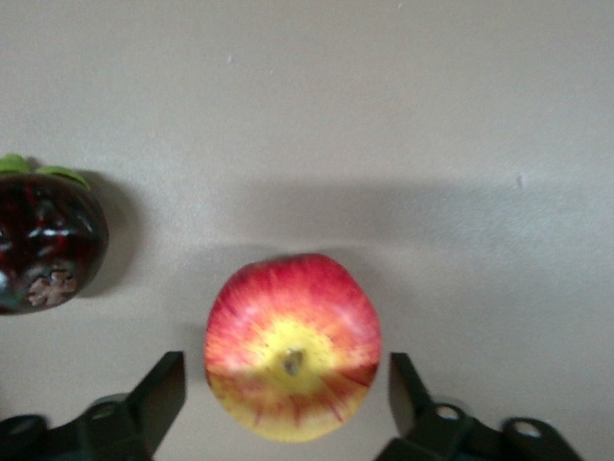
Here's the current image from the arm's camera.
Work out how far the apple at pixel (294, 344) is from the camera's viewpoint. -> I'd say 131 mm.
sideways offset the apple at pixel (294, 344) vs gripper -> I'd say 5 mm right.
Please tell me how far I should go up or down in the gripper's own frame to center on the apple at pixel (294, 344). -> Estimate: 26 mm up.
